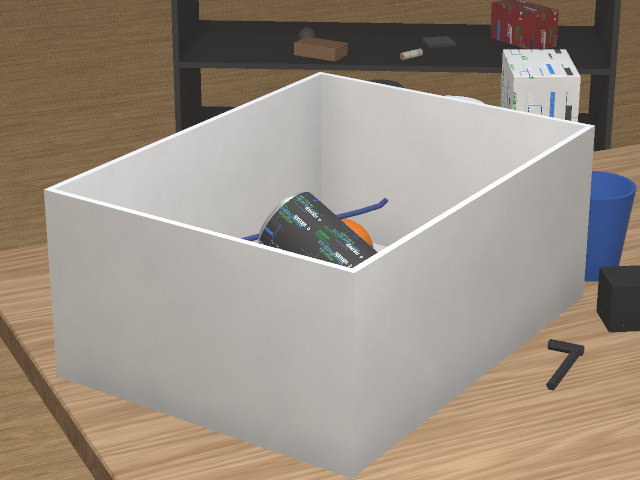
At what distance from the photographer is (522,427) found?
1.315m

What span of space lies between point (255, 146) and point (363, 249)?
20.7 cm

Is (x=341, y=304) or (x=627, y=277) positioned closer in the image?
(x=341, y=304)

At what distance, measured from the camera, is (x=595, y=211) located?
1.542 m

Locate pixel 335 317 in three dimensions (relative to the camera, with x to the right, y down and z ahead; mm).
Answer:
(11, 57, 1200)

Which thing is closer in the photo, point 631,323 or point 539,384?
point 539,384

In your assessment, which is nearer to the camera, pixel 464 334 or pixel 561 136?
pixel 464 334

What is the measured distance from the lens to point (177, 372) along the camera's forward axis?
1312 mm

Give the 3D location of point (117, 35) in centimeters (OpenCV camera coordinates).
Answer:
(-60.4, -61.0, 489.5)

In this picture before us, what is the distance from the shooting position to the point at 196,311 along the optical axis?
1.278 meters

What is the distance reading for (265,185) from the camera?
159.0 cm

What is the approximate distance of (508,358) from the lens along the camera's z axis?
4.686 ft

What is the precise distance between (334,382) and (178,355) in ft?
0.492

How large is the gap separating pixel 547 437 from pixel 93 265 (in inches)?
15.31

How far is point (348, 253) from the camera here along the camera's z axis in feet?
4.591

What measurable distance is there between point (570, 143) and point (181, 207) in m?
0.352

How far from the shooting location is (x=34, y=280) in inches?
62.28
